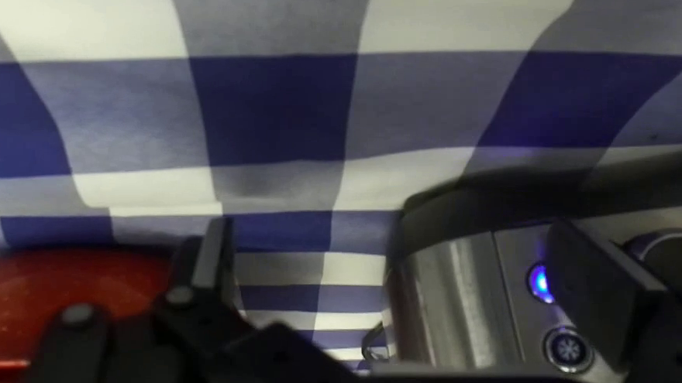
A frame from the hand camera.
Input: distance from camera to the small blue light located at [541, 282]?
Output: 17.4 cm
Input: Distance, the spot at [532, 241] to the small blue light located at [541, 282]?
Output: 1.2 cm
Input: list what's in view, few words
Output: checkered cloth, metal toaster, shiny red object, black gripper
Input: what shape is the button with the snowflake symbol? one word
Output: round
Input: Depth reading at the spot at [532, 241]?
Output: 17.7 cm
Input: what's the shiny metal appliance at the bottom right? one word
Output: toaster
